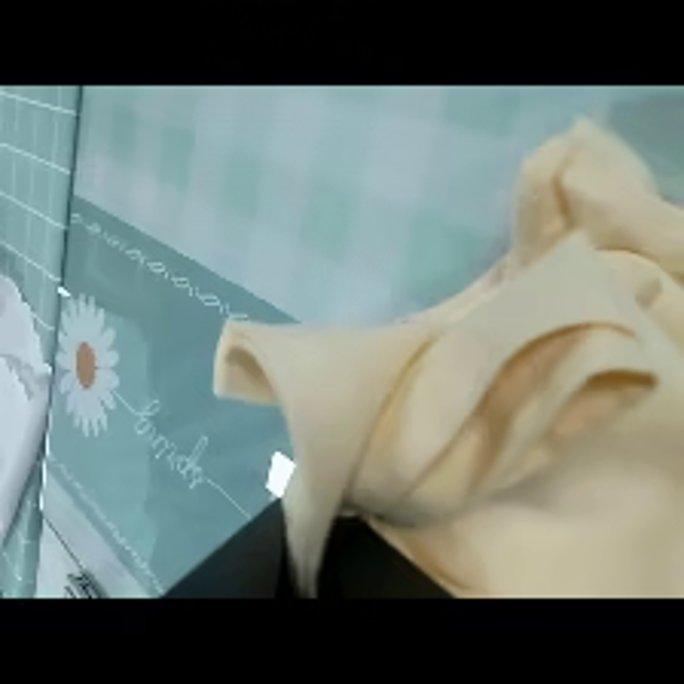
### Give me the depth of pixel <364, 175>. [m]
0.354 m

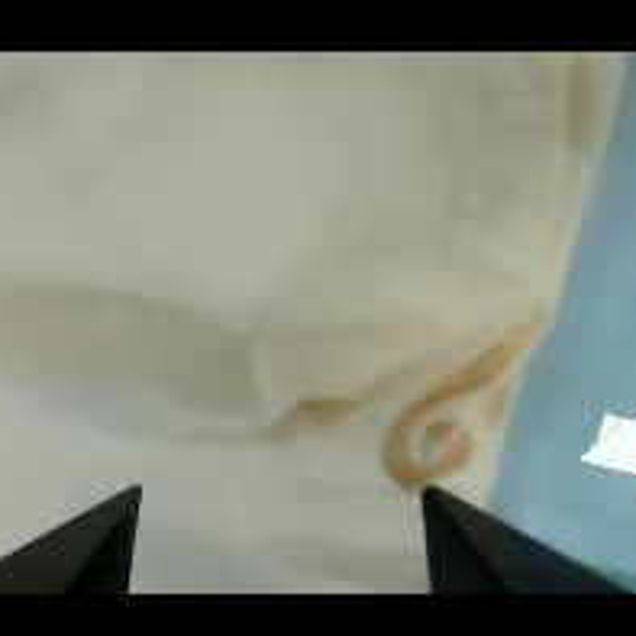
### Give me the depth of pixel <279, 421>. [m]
0.234 m

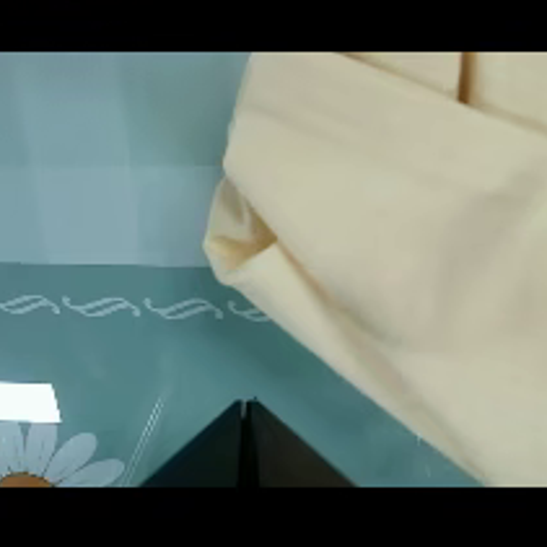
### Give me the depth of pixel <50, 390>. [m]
0.285 m

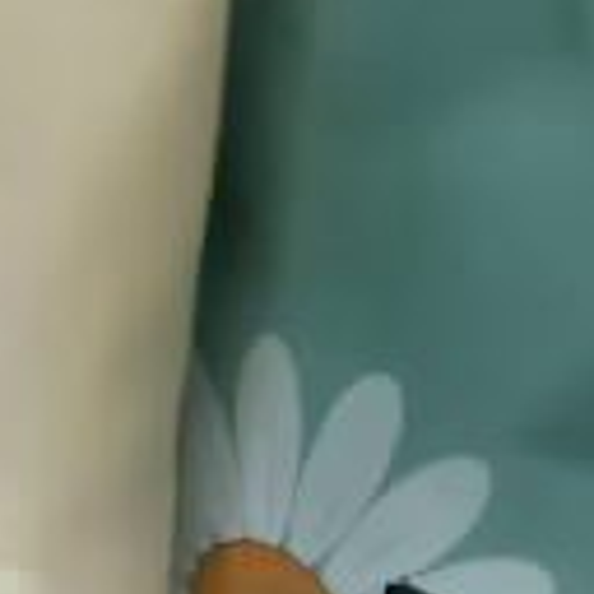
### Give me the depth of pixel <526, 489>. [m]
0.174 m

